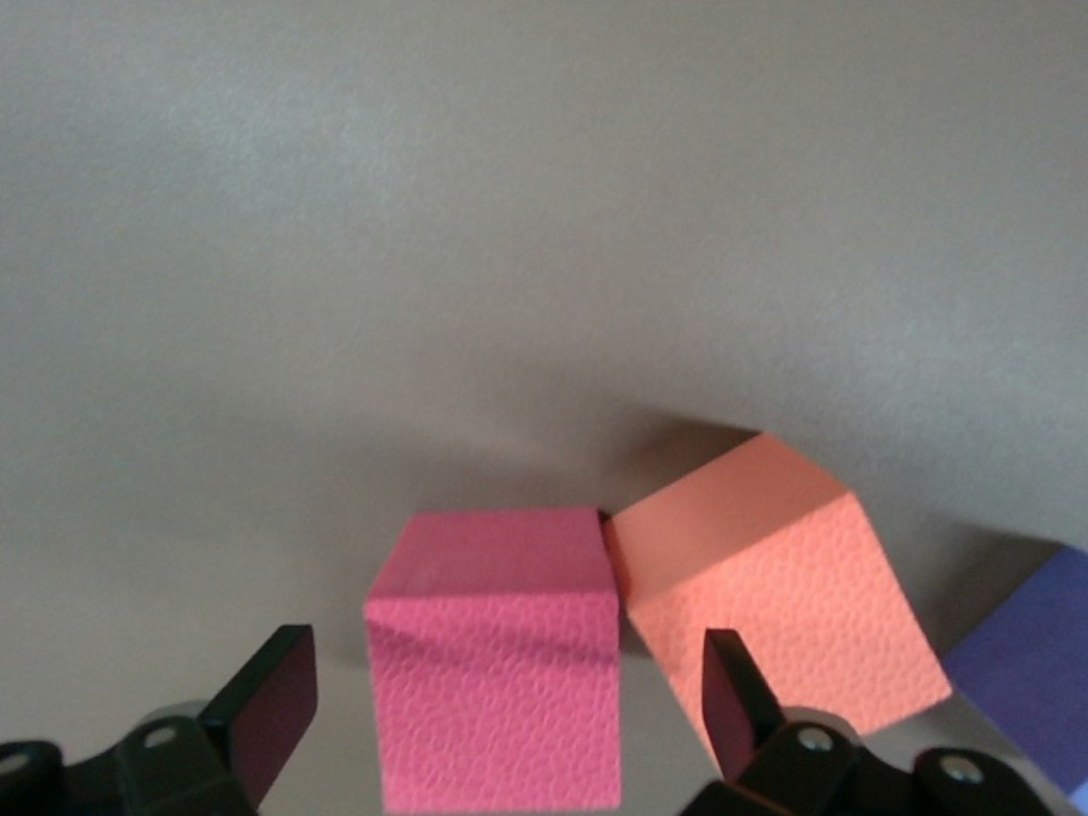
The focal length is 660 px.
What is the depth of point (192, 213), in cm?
19.5
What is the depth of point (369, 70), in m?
0.19
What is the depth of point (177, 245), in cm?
19.7
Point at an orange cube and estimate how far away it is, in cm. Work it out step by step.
Position in the image: (782, 587)
Opposite edges: (658, 663), (883, 551)
Apparent size = sqrt((883 - 658)^2 + (663 - 551)^2) = 251 px
Real size ≈ 5.9 cm
Distance from the camera = focal length * real size / apparent size = 660 * 5.9 / 251 = 15.5 cm
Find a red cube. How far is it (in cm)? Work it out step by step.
Position in the image: (493, 682)
Opposite edges: (371, 666), (619, 658)
Apparent size = sqrt((619 - 371)^2 + (666 - 658)^2) = 248 px
Real size ≈ 5.9 cm
Distance from the camera = focal length * real size / apparent size = 660 * 5.9 / 248 = 15.7 cm
